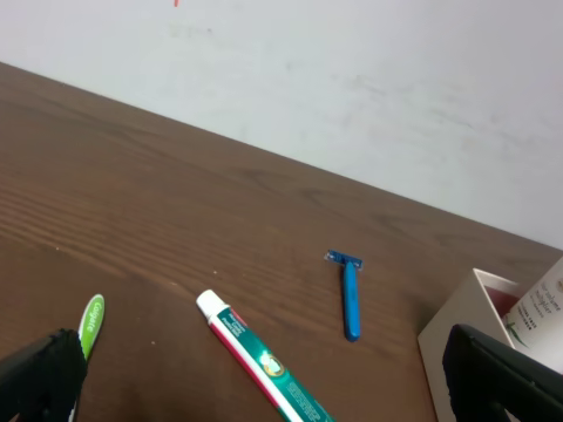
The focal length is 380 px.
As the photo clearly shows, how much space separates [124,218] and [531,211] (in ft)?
2.03

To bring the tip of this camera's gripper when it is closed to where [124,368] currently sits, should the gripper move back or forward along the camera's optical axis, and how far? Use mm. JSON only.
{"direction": "forward", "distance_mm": 149}

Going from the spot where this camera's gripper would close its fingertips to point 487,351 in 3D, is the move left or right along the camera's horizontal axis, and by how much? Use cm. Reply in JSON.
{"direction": "right", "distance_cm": 4.7}

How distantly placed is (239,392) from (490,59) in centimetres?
52.5

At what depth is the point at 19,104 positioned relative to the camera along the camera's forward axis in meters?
0.48

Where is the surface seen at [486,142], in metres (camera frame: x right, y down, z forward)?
(0.303, -0.102, 0.586)

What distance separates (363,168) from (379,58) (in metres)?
0.17

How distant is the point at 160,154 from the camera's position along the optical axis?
0.49 metres

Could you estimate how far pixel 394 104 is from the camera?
567 mm

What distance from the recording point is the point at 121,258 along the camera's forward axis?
12.66 inches

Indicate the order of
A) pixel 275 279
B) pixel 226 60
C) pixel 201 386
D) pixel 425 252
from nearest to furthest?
pixel 201 386 → pixel 275 279 → pixel 425 252 → pixel 226 60

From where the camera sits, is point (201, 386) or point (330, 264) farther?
point (330, 264)

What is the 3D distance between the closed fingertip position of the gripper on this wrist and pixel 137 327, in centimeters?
20.9

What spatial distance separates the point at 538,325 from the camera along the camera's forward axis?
0.897ft

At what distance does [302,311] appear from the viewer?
0.34 m

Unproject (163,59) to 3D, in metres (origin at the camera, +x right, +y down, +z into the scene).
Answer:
(-0.176, -0.226, 0.556)

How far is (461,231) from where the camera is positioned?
1.972 ft

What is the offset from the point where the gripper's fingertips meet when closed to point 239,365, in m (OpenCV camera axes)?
(-0.023, 0.079, 0.182)

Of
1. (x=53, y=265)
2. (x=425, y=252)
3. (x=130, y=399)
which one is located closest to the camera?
(x=130, y=399)

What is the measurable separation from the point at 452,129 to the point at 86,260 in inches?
20.52

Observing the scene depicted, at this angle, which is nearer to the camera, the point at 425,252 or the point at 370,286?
the point at 370,286

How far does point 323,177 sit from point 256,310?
0.32m

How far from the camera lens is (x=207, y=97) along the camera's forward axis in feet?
1.90

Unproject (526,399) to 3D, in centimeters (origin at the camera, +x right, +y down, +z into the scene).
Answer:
(4.0, 3.1, 6.4)

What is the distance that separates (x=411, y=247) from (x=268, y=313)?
0.841 ft

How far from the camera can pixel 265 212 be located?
1.511 ft

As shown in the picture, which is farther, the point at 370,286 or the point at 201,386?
the point at 370,286
